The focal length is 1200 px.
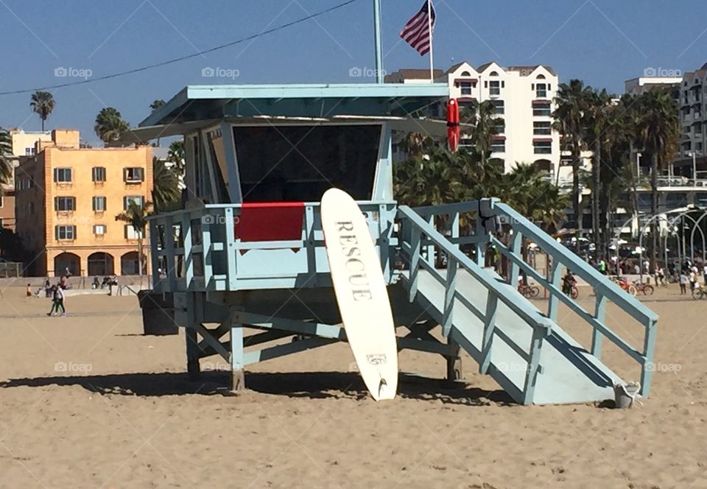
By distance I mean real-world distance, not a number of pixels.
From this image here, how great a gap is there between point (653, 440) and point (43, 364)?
13.9 m

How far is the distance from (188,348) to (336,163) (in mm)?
3826

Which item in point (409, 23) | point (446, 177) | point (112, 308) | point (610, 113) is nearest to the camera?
point (409, 23)

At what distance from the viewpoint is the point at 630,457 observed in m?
9.52

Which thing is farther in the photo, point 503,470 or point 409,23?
point 409,23

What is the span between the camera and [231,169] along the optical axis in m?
14.7

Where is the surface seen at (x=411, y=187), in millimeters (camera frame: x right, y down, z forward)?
(3123, -3083, 64750)

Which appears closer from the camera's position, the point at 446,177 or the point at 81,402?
the point at 81,402

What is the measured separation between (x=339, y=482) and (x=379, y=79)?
870 centimetres

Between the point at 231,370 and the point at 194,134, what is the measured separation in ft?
11.2

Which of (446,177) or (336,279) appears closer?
(336,279)

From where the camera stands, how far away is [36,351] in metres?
25.1

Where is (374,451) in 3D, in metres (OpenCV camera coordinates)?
(0.18, 1.75, 10.12)

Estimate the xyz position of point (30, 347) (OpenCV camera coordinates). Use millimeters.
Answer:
(-7186, 2286, 26672)

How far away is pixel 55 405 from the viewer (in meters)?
14.0

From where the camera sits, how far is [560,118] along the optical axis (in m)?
79.1

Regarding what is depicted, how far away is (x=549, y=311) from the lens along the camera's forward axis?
47.5 ft

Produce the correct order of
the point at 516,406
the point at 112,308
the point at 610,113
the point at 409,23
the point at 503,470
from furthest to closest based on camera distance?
the point at 610,113 > the point at 112,308 > the point at 409,23 > the point at 516,406 > the point at 503,470

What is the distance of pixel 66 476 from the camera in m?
9.50

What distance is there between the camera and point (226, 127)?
1459 centimetres

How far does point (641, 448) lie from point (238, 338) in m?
5.75

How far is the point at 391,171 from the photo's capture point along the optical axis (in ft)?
50.2

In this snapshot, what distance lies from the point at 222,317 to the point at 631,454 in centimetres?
666
